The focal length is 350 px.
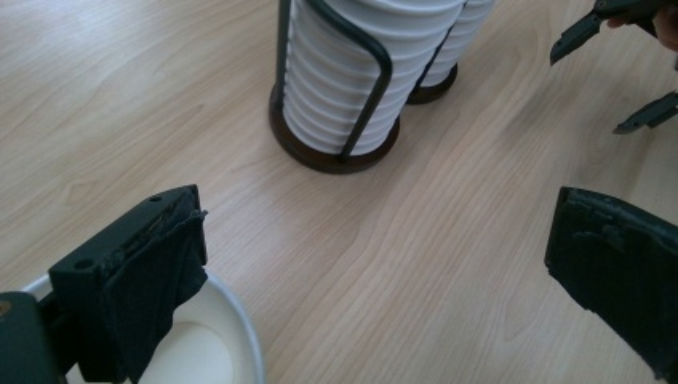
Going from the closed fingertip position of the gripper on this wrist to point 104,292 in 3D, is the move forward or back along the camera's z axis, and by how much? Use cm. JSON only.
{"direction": "back", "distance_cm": 5.5}

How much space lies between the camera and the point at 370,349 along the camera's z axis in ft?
0.72

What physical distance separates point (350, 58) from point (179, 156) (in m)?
0.14

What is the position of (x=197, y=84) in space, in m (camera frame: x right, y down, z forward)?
(-0.113, -0.086, 0.275)

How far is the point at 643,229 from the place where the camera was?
63 millimetres

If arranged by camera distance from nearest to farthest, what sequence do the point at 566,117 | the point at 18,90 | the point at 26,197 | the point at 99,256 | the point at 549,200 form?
the point at 99,256
the point at 26,197
the point at 18,90
the point at 549,200
the point at 566,117

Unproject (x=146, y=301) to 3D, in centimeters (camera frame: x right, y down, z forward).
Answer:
(-3.7, 2.1, 6.7)

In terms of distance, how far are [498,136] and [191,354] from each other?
0.30 metres

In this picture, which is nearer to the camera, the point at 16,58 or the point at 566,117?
the point at 16,58

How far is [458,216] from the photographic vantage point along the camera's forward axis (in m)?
0.28

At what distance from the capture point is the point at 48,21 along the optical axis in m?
0.27

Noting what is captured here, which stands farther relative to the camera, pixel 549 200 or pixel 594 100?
pixel 594 100

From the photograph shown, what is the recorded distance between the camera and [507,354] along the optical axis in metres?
0.24

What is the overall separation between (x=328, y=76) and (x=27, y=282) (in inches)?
8.12

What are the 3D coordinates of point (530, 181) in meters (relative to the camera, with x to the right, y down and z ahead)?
(0.169, -0.009, 0.306)

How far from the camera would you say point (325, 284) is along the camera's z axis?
0.759ft

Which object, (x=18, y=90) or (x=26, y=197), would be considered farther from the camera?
(x=18, y=90)

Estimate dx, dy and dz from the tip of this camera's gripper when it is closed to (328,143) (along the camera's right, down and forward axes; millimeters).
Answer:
(-17, -36, 133)

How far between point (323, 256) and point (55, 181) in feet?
0.59

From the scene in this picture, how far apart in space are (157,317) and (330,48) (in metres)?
0.15

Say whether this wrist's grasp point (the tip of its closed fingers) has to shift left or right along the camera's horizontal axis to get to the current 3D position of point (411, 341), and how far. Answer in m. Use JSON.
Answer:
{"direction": "right", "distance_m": 0.038}

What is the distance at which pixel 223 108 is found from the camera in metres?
0.27

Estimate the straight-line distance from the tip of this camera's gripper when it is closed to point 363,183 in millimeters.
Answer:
159

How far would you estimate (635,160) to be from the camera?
348 millimetres

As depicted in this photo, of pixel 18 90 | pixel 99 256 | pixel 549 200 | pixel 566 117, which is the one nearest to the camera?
pixel 99 256

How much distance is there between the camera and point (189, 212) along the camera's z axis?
0.268ft

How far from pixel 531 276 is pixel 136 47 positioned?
1.185 ft
